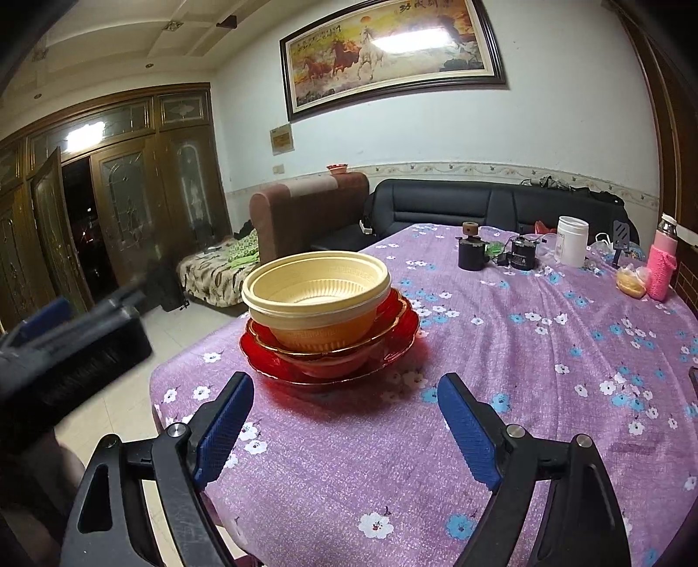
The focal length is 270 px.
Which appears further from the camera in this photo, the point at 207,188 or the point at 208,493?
the point at 207,188

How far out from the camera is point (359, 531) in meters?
0.132

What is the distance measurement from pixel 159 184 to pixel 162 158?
0.325 meters

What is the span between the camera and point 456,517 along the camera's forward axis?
0.132 m

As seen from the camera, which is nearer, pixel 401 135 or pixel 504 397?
pixel 504 397

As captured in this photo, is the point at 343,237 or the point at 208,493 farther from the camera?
the point at 343,237

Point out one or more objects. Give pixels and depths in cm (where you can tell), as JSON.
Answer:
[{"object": "small black pot", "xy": [471, 253], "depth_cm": 48.8}, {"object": "white jar", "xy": [573, 241]}, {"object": "pink bottle", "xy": [663, 262]}, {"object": "red plate", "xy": [262, 353]}, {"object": "cream bowl", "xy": [316, 286], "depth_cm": 31.4}, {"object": "purple flowered cloth", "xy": [436, 458], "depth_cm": 18.2}]

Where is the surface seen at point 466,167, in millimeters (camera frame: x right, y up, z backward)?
(834, 913, -1536)

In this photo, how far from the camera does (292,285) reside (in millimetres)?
314

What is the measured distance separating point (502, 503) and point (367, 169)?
7.316 feet

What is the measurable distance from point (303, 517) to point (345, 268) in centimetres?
24.7

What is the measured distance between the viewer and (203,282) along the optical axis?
211.6 centimetres

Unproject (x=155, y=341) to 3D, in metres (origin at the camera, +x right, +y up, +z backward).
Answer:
(-1.626, -0.348, -1.869)

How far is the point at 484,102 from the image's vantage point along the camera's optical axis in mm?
1223

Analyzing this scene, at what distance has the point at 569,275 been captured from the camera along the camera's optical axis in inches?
16.21

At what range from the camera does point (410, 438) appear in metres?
0.204

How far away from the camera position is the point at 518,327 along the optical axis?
1.037 ft

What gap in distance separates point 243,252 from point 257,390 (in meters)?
1.927
